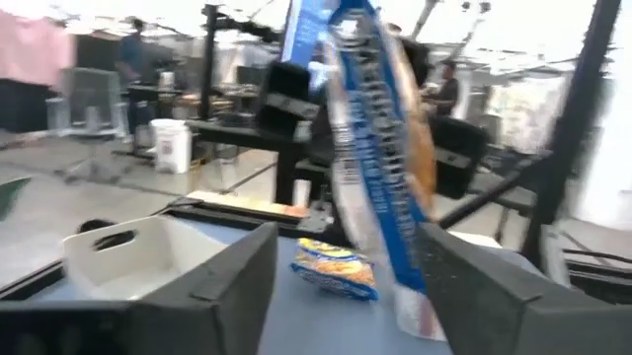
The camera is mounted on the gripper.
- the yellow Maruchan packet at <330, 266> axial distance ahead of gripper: 30.5 cm
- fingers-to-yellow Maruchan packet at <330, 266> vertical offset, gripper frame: 22.6 cm down
